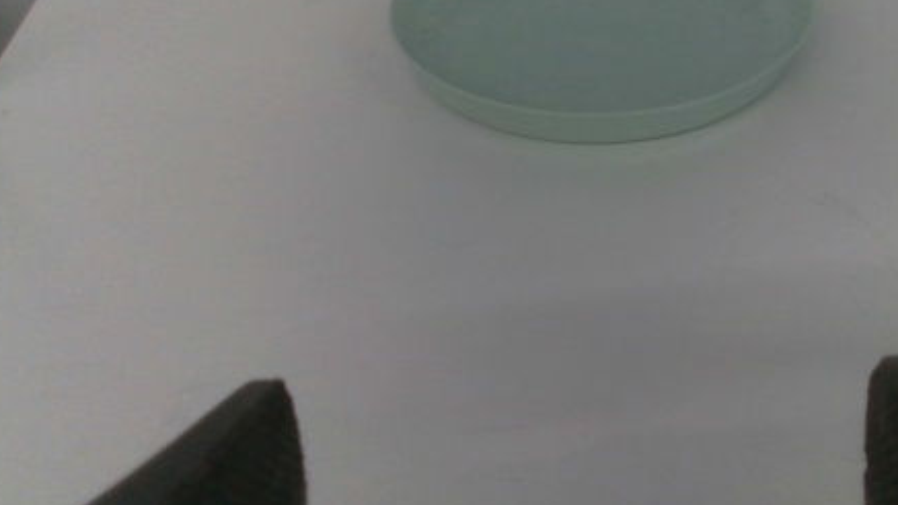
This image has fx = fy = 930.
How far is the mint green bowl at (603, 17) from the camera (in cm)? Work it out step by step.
Real size ~ 18.3 cm
Edge pixels: (391, 24), (808, 24)
Size in the image = 808 - 391 = 417 px
Distance = focal length * real size / size in the image = 930 * 18.3 / 417 = 40.8 cm
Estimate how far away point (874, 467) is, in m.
0.12
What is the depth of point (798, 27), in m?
0.41
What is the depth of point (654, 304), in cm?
29.6
